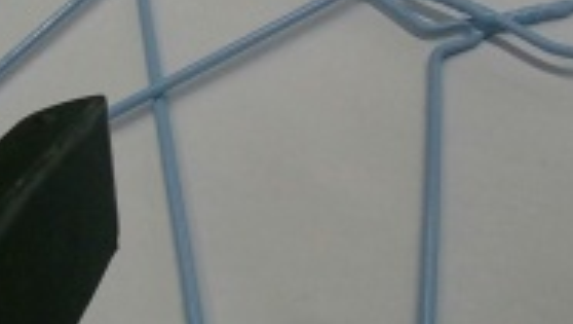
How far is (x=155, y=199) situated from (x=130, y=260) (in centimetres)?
2.2

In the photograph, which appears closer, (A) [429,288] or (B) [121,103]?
(A) [429,288]

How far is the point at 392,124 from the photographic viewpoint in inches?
8.97

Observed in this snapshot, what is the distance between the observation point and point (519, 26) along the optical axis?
239 millimetres

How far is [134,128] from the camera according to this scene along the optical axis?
0.803 feet

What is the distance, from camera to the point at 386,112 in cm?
23.1

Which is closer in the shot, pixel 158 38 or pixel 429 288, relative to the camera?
pixel 429 288

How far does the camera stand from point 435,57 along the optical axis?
0.780 feet

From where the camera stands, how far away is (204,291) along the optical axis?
20.7cm

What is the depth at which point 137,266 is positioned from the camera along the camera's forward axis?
0.705 feet

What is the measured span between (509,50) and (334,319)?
0.115 m

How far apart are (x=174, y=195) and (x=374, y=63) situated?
86 mm

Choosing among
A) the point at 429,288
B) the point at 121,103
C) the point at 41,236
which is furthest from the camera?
the point at 121,103

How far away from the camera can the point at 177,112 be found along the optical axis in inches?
9.67

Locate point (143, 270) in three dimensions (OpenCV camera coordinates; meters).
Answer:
(-0.044, 0.033, 0.214)

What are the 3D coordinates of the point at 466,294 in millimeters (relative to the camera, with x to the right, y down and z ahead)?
(51, 37, 192)

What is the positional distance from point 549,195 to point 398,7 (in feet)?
0.310

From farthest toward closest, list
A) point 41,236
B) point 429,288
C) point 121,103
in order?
point 121,103, point 429,288, point 41,236

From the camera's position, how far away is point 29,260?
73 millimetres

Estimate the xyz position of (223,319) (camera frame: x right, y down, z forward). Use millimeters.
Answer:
(-18, 45, 201)

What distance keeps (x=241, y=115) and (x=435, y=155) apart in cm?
7.0

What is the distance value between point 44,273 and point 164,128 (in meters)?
0.168
